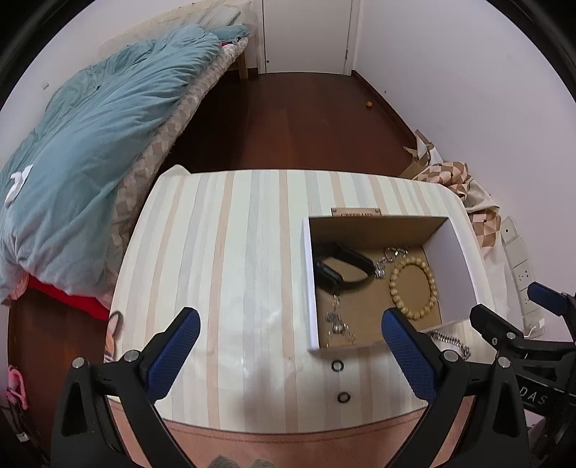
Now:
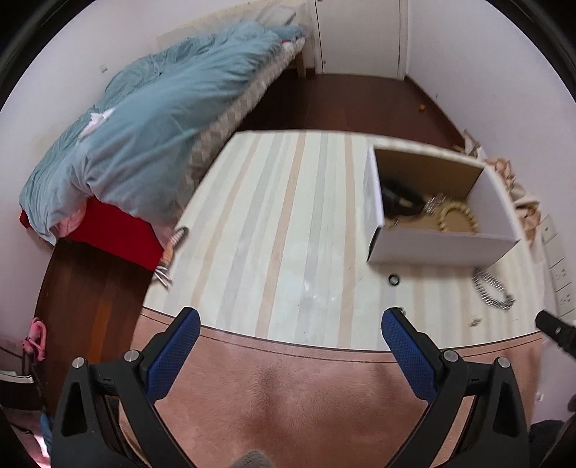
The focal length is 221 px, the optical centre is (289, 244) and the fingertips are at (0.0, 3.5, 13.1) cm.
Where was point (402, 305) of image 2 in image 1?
[347, 390]
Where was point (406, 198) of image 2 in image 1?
[352, 264]
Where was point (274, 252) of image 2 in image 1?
[209, 344]
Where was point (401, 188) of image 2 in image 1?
[344, 252]
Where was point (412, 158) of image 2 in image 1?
[356, 221]
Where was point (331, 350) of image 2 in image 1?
[282, 435]
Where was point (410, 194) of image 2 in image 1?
[355, 259]
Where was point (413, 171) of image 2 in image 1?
[358, 231]
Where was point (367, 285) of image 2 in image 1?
[309, 374]
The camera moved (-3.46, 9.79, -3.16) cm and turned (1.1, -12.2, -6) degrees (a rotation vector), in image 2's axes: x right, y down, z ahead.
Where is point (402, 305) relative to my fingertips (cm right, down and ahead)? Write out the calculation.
Same point in image 1: (347, 390)
Lens distortion: too large to triangulate
Depth by eye ~ 20.3 cm
Right of the camera ~ 11.7 cm
Down from the camera ~ 6.4 cm
Offset = (right, down, depth) - fingertips = (11.7, 6.4, 20.3) - (0.0, 3.5, 13.1) = (11.7, 2.9, 7.2) cm
Would the fingertips close on that exact spot? no
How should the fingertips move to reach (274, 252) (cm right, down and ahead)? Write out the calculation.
Same point in image 1: (209, 344)
Lens distortion: too large to triangulate
Depth by eye ~ 25.5 cm
Right of the camera = (x - centre x) * depth / focal length = (274 - 289) * 25.5 / 221 = -1.7 cm
Down from the camera = (y - centre y) * depth / focal length = (252 - 244) * 25.5 / 221 = 0.9 cm
Offset = (right, down, depth) - fingertips = (-1.7, 0.9, 25.5) - (0.0, 3.5, 13.1) = (-1.7, -2.6, 12.4) cm
Would the fingertips close on that exact spot? no
